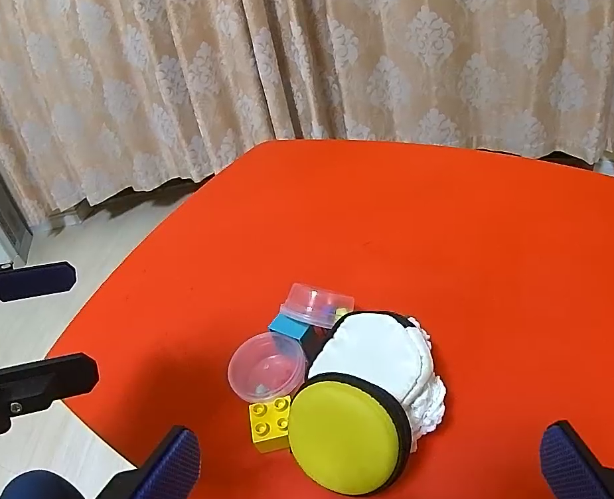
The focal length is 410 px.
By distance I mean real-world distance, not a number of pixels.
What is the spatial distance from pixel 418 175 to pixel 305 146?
21.4cm

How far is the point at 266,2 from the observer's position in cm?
104.5

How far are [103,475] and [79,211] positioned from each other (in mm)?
1436

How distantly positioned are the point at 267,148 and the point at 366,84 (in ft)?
2.08

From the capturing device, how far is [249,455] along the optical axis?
0.26 meters

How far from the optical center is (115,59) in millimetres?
1242

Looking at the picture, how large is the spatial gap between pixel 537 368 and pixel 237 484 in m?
0.23

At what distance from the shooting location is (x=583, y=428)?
20.9 cm

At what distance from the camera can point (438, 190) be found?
46.7cm

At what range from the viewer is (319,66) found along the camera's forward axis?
1.16 meters

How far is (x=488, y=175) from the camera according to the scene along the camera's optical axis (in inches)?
18.60

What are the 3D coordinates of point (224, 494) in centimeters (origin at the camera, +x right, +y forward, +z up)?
(-6.3, 24.1, -16.4)

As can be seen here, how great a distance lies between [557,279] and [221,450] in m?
0.32

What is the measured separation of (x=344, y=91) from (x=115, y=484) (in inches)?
47.58

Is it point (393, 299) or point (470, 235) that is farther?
point (470, 235)

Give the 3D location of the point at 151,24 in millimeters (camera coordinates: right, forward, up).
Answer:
(-517, 1104, 735)

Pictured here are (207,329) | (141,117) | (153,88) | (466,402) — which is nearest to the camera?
(466,402)

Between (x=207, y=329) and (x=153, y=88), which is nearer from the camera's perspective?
(x=207, y=329)

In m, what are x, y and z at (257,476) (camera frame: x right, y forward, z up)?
(-0.038, 0.246, -0.152)

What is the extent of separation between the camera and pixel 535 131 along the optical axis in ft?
3.58

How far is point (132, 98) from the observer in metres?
1.35

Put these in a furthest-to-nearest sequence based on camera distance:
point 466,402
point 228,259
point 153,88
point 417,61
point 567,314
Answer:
point 153,88 → point 417,61 → point 228,259 → point 567,314 → point 466,402

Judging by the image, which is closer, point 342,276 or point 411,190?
point 342,276
